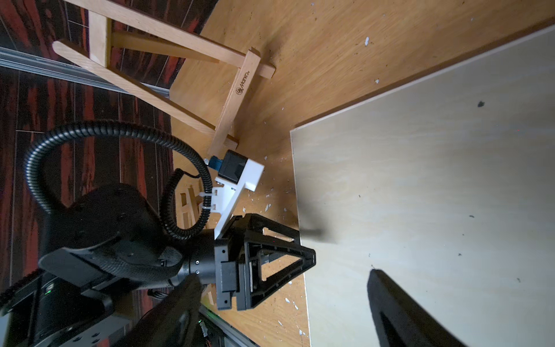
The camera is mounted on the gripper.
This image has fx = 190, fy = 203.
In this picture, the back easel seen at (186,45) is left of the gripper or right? Left.
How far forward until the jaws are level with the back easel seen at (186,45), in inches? 10.5 in.
